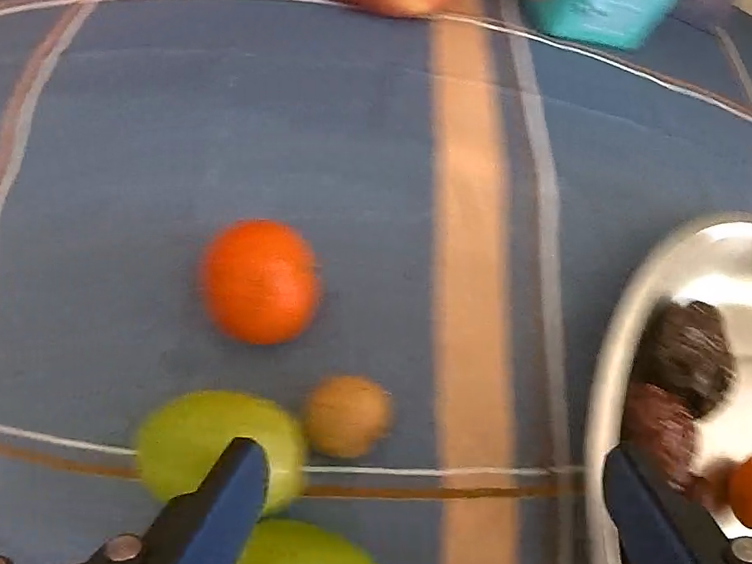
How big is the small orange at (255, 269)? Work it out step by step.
Actual size ≈ 3.7 cm
Endpoints: (248, 220), (267, 344)
Size in the image = √((267 - 248)² + (344 - 220)²) = 125 px
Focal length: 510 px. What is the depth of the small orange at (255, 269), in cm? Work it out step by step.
Depth = focal length · actual size / size in the image = 510 · 3.7 / 125 = 15.1 cm
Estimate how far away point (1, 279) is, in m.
0.145
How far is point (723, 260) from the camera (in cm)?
20.3
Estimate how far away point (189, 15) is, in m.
0.202
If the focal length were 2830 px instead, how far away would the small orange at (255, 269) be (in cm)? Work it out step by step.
Depth = focal length · actual size / size in the image = 2830 · 3.7 / 125 = 83.8 cm
